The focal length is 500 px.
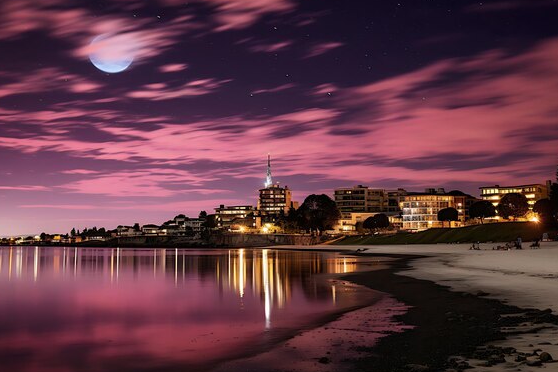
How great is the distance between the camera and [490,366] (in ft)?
39.7

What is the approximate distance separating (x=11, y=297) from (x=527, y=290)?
120 feet

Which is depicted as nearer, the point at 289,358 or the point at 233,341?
the point at 289,358

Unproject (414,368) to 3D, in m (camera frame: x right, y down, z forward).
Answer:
(3.45, 4.66, 12.64)

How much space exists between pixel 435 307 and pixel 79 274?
53939 millimetres

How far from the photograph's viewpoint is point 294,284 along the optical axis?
43.7m

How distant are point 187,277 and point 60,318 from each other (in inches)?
1177

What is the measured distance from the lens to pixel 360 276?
48.9 meters

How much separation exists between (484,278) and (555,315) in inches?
789

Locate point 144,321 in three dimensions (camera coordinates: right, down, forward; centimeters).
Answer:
(-679, 686, 2529)

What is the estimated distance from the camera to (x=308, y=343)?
17466 mm

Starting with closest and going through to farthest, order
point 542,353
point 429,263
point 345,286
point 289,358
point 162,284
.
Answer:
point 542,353, point 289,358, point 345,286, point 162,284, point 429,263

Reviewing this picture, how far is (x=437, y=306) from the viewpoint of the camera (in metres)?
24.7

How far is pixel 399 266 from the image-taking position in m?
61.5

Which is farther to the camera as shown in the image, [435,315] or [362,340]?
[435,315]

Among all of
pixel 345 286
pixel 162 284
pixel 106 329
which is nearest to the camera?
pixel 106 329

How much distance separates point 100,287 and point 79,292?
421 centimetres

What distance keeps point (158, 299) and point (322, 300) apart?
12.0 m

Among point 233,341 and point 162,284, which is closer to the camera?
point 233,341

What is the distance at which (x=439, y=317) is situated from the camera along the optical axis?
21180mm

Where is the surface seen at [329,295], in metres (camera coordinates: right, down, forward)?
(3.44, 7.46, 33.87)

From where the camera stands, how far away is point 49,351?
60.8ft

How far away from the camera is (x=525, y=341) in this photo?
48.2 ft
